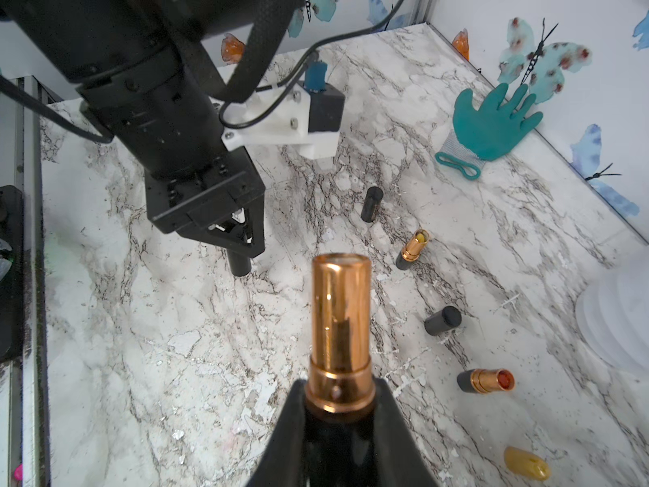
Prompt: Between pixel <96, 347> and pixel <64, 219>, which is nearer the lens?
Response: pixel <96, 347>

Prompt: Can you tell how far pixel <537, 259> is from the camera? [inches]
Response: 13.5

Prompt: How far does pixel <366, 221> lie from the point of view of this shot? [inches]
Response: 13.9

Prompt: Distance, pixel <516, 61> to pixel <491, 58>? [inches]
Response: 2.1

Prompt: If I'm looking through this camera, how far away is pixel <516, 61>? [inches]
Response: 18.6

Prompt: Determine whether pixel <491, 58> is located at a distance greater than 30 inches from the camera. True or false?
Response: False

Prompt: Tell me the distance from the viewpoint to pixel <181, 169>. [inches]
Response: 6.2

